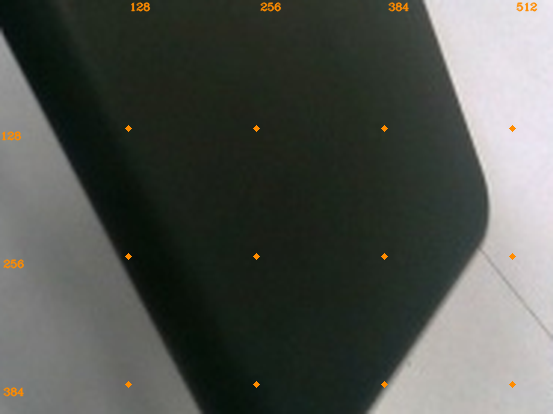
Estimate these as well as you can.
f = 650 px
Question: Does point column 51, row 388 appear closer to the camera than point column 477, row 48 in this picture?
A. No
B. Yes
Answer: B

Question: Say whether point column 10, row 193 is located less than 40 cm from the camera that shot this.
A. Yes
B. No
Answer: A

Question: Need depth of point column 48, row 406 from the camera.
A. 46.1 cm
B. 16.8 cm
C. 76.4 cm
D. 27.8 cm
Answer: B

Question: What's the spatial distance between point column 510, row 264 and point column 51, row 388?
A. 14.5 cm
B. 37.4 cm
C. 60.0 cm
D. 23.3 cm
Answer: A

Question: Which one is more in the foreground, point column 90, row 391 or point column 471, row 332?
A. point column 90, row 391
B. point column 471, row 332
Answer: A

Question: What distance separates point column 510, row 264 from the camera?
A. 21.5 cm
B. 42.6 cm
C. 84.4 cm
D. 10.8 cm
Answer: A

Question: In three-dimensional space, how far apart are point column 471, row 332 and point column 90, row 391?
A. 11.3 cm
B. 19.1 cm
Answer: A

